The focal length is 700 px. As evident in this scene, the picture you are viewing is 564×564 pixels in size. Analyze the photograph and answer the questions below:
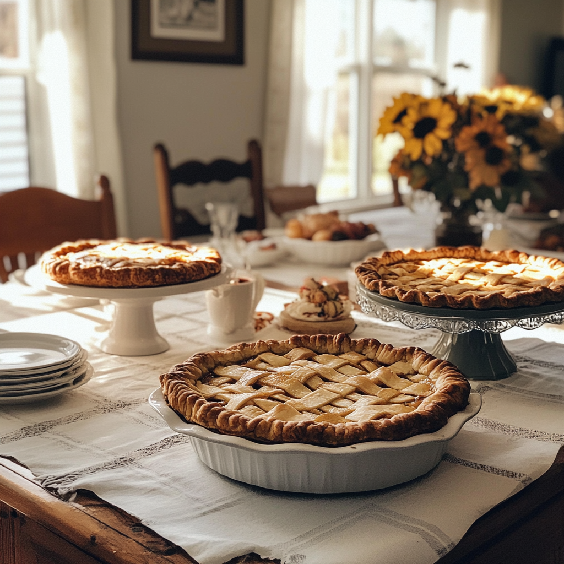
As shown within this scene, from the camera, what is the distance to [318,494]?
28.3 inches

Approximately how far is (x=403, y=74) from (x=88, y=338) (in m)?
4.12

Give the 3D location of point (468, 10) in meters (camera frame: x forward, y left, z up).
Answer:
(5.12, -1.37, 1.99)

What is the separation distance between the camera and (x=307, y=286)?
1302 millimetres

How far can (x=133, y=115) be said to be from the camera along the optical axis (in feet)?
10.8

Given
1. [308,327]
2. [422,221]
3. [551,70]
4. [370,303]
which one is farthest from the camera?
[551,70]

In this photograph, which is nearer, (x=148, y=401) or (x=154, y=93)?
(x=148, y=401)

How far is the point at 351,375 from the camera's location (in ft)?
2.87

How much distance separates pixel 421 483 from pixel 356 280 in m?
0.69

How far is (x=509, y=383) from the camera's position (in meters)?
1.06

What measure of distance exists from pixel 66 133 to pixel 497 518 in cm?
259

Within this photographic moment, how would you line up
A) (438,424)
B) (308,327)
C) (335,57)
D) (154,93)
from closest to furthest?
(438,424) < (308,327) < (154,93) < (335,57)

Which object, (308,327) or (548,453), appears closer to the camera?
(548,453)

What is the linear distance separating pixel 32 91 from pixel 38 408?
7.45ft

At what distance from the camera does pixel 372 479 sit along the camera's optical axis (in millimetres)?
708

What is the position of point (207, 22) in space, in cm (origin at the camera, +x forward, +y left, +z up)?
(346, 37, 128)

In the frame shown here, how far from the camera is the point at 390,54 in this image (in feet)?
15.7

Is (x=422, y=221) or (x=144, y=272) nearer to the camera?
(x=144, y=272)

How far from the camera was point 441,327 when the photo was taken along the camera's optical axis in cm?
100

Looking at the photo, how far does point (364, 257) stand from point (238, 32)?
2.11 metres

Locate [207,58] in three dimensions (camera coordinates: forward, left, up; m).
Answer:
(3.51, 0.37, 1.12)

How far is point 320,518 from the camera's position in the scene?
0.68m

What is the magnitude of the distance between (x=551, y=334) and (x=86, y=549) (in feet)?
3.16
